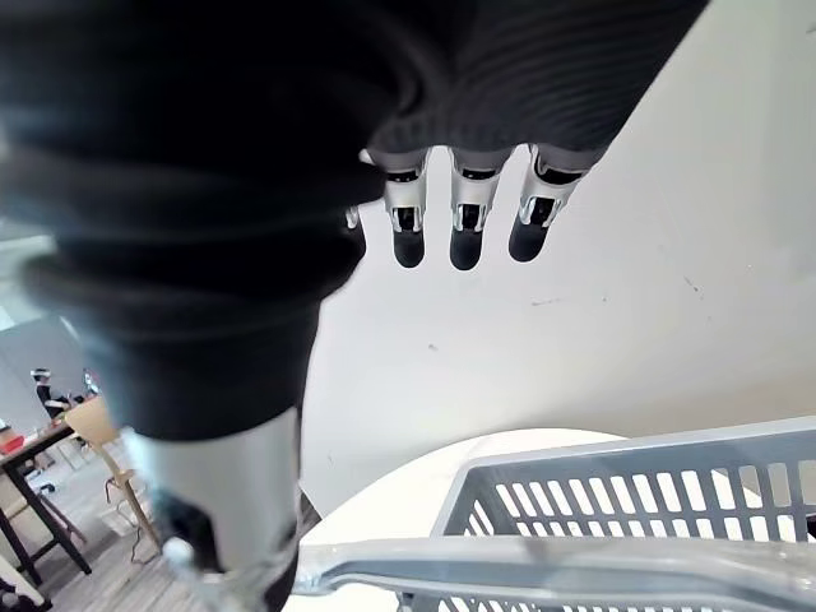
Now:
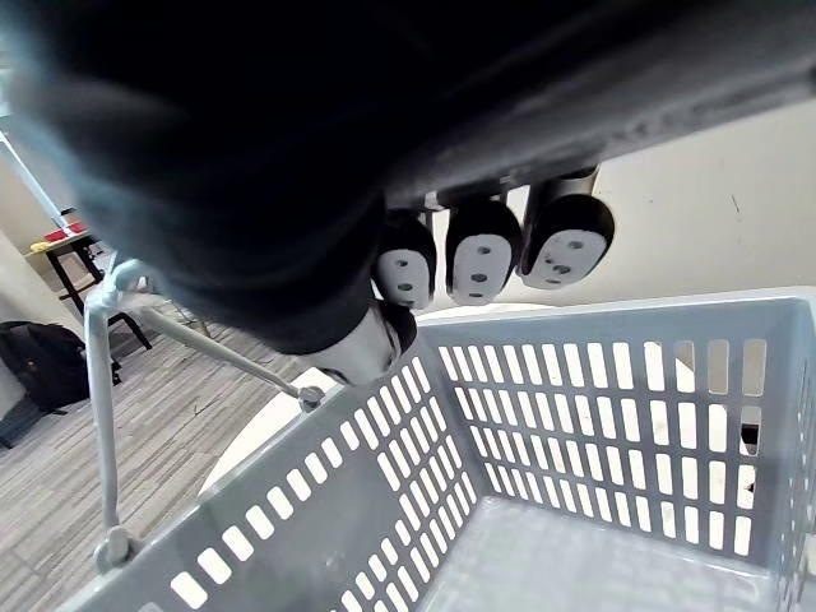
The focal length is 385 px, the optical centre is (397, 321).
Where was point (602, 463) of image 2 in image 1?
out of view
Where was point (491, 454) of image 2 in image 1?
out of view
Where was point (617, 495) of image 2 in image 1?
out of view
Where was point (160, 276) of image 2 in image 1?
moved
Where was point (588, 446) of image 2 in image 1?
out of view
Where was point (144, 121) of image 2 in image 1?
on the gripper
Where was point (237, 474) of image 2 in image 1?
out of view
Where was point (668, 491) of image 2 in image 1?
out of view
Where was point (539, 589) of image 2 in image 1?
out of view
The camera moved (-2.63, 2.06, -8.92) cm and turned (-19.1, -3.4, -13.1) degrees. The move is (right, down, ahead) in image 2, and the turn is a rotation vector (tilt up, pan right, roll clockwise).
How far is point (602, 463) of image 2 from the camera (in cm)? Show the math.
In image 1: out of view, so can't triangulate
Depth by eye ~ 26.7 cm
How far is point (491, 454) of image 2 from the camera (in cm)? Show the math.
In image 1: out of view, so can't triangulate
Depth by eye ~ 32.6 cm
